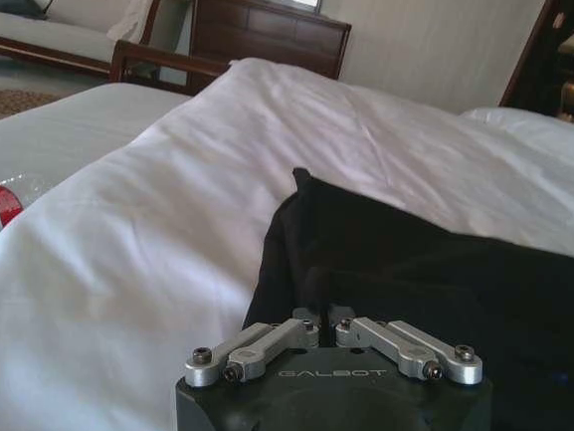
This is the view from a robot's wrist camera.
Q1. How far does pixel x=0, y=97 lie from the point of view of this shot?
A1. approx. 8.0 ft

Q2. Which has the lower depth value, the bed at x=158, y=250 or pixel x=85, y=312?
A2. pixel x=85, y=312

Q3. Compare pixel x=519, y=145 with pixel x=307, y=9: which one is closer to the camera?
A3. pixel x=519, y=145

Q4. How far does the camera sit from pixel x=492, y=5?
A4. approx. 10.6 ft

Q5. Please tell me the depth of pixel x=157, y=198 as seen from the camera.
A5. approx. 1.2 ft

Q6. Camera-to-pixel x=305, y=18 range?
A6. approx. 9.5 ft

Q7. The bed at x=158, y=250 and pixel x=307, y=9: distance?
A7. approx. 11.3 ft

